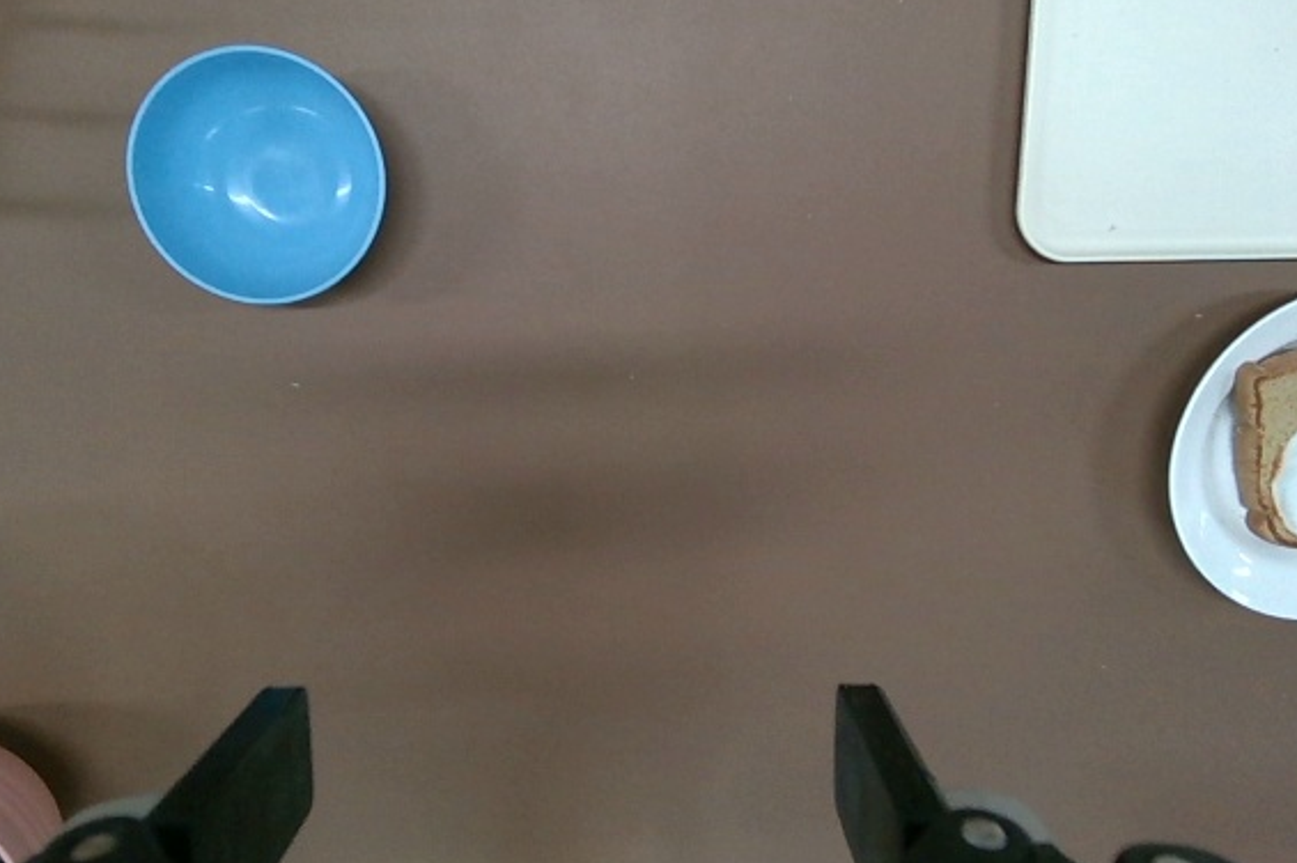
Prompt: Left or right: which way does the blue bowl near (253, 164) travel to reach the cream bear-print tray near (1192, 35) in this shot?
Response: right

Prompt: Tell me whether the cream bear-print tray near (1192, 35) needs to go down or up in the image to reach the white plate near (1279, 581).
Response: down

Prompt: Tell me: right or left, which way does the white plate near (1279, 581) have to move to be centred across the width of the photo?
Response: left

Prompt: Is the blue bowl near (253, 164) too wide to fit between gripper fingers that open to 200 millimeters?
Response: No.

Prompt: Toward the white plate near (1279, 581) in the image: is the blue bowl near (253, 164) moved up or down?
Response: down

